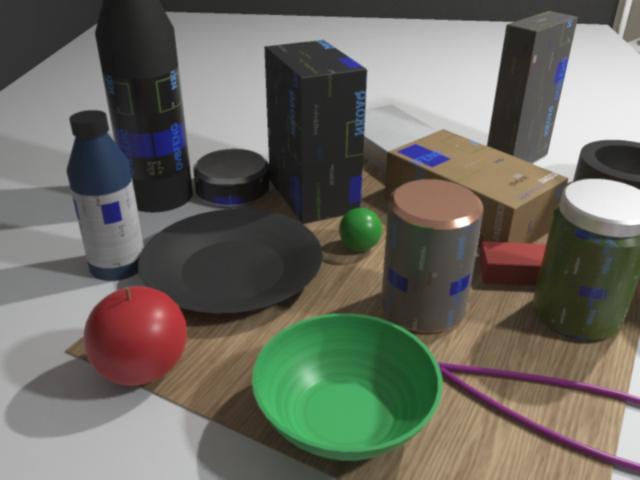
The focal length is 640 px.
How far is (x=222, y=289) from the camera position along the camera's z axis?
58.0 cm

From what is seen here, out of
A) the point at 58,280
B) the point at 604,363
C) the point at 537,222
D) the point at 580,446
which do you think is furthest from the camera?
the point at 537,222

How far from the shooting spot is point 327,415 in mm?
458

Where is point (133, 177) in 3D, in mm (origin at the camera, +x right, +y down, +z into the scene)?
(-198, -67, 683)

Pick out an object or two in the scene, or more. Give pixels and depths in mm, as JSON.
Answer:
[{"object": "can", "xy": [231, 178], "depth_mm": 694}, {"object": "box", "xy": [315, 128], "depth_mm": 627}, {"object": "jar", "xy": [590, 260], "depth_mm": 486}]

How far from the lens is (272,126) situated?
707 millimetres

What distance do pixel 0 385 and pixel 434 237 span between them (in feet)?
1.14

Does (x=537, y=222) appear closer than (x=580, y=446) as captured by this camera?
No

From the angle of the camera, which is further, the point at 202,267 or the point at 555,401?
the point at 202,267

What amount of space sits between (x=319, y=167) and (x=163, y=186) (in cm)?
17.2

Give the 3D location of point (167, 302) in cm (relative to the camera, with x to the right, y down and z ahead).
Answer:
(-11.3, 4.6, 47.5)

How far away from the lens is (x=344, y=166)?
66.4 cm

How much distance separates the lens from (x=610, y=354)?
519mm

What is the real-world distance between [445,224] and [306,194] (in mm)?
217

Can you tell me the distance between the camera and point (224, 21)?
137.0 centimetres

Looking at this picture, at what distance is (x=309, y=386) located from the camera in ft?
1.57

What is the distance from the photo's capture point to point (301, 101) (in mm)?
606

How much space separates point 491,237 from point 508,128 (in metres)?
0.19
